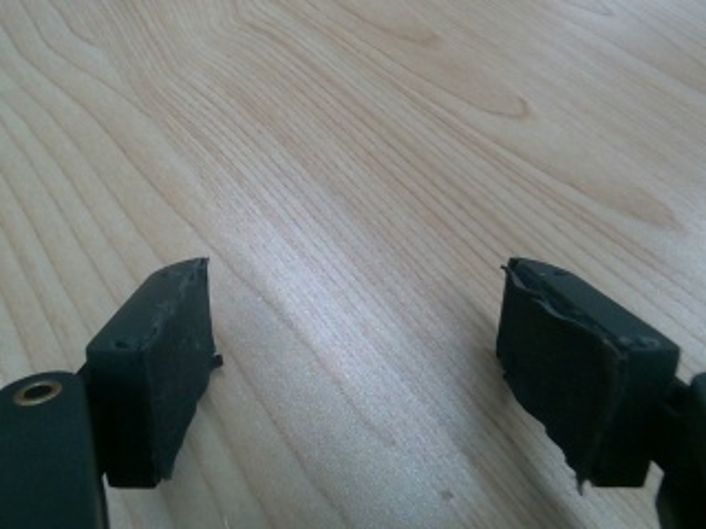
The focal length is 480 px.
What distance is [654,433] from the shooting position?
0.069 m

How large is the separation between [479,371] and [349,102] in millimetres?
88

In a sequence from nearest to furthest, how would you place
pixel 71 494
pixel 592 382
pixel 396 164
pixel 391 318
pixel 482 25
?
pixel 71 494 < pixel 592 382 < pixel 391 318 < pixel 396 164 < pixel 482 25

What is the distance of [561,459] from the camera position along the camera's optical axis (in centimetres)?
9.8

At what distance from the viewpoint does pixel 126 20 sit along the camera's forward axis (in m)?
0.161

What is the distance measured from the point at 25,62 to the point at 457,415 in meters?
0.168

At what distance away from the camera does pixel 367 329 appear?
0.110 meters

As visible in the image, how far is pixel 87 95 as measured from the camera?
14.2 centimetres

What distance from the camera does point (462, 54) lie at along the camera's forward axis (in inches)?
6.35

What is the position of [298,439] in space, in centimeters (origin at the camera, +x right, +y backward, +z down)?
(-1.1, -9.6, 3.6)

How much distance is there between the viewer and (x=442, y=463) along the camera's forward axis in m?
0.096

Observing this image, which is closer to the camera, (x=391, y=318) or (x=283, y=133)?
(x=391, y=318)

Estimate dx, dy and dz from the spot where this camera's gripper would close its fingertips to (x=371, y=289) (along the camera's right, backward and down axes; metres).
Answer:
(0.004, -0.002, -0.002)

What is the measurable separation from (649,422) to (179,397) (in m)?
0.067

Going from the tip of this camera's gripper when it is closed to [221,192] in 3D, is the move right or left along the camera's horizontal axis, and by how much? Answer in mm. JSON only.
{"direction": "left", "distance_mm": 35}

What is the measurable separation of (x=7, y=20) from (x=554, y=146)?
187 mm

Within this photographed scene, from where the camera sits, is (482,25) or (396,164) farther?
(482,25)

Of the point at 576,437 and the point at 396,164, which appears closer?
the point at 576,437

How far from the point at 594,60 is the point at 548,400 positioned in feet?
0.429

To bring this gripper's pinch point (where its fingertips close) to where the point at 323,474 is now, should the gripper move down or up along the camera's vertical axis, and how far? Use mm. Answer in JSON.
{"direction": "down", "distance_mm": 33}

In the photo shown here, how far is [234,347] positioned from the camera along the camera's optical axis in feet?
0.345

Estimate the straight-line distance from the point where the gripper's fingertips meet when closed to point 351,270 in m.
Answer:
0.008

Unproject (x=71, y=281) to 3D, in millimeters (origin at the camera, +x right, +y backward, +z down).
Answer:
(-68, -110, 4)

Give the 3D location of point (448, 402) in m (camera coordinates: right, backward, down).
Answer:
(0.020, -0.102, 0.029)

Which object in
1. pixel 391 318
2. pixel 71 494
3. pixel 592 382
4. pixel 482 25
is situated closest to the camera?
pixel 71 494

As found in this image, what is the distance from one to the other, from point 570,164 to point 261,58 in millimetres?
100

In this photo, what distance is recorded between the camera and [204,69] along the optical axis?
0.151m
